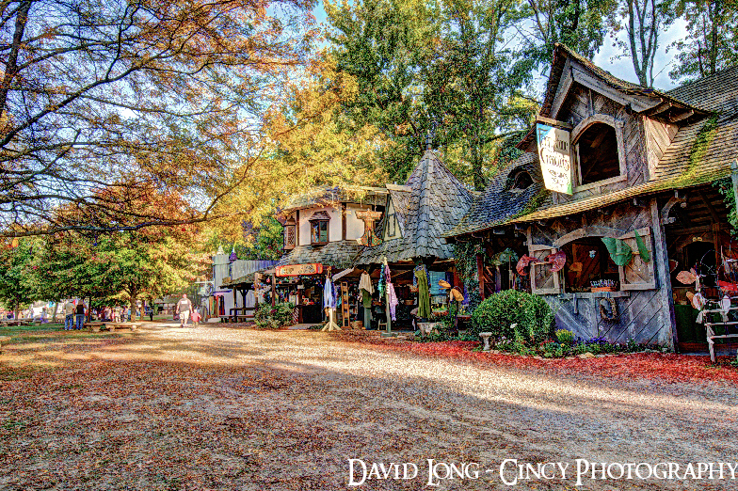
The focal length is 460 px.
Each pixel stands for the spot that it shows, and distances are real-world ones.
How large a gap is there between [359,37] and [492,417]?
30.0 metres

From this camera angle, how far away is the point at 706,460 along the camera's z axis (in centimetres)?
418

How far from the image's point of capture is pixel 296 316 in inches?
1104

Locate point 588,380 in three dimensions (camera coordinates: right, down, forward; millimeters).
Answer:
(3996, 2455, 8323)

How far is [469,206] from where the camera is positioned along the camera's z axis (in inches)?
879

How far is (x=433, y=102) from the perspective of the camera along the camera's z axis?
26.7m

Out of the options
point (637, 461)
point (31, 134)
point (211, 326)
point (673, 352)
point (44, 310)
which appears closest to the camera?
point (637, 461)

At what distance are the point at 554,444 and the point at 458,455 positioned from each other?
1084 mm

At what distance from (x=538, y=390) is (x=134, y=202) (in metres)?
9.61

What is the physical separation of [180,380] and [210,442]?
4.28 m

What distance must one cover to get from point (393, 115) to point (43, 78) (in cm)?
2169

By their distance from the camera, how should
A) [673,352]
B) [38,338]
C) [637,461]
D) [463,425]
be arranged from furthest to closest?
[38,338], [673,352], [463,425], [637,461]

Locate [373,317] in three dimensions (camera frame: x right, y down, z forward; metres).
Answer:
(0.23, 3.92, 24.89)

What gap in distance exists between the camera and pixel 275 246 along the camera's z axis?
44626 mm

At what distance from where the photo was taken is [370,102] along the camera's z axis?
2923 cm

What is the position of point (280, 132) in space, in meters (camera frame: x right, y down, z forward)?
(-2.04, -2.63, 10.59)

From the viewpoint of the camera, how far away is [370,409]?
6.13 meters

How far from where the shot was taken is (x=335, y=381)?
8.31m

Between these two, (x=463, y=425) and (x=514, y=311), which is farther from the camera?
(x=514, y=311)

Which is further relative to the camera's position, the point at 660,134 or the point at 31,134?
the point at 660,134

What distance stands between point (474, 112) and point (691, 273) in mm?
17587

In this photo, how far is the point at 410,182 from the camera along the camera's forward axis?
2352cm

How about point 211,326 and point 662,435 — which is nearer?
point 662,435
